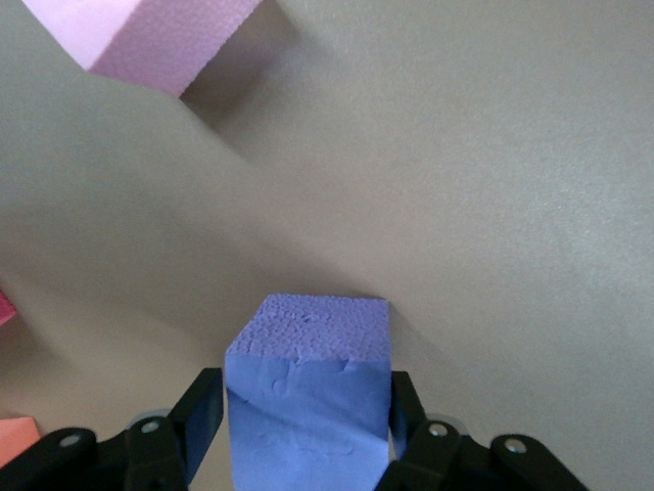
<question>If the robot picked up the orange block at (18,434), would it need to carry it left or right to reach the pink block at (150,43)?</question>
<answer>right</answer>
<question>Which way, closer to the camera or farther from it, must the orange block at (18,434) be carried to arrive at the pink block at (150,43)?</question>
<answer>closer</answer>
<question>robot gripper, reach the orange block at (18,434): which vertical image direction?</question>
<answer>down</answer>
